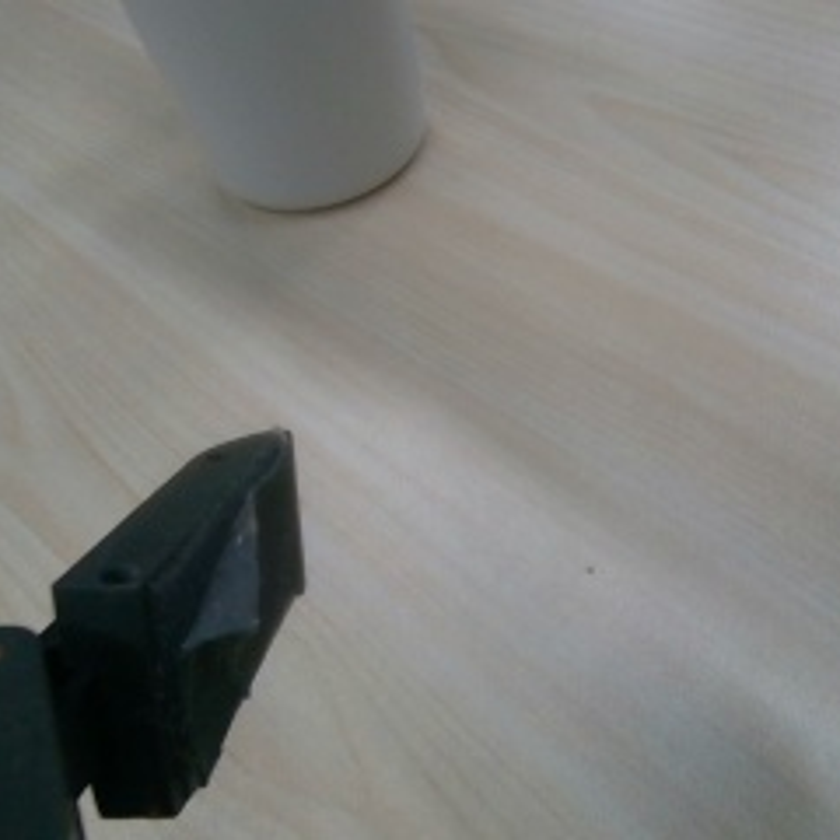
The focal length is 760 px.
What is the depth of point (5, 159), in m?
0.26
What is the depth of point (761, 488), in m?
0.16
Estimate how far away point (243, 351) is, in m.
0.20
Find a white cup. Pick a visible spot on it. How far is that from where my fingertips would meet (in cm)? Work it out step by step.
Where the fingertips would meet: pixel (573, 464), depth ≈ 11.2 cm
White cup: pixel (288, 71), depth ≈ 19.2 cm
Forward = object depth - fingertip depth = 19.2 - 11.2 = 8.0 cm
Right of the fingertips ≈ -6.6 cm
Down from the fingertips ≈ -9.5 cm
Distance = √(forward² + right² + down²) = √(8.0² + (-6.6)² + (-9.5)²) = 14.1 cm
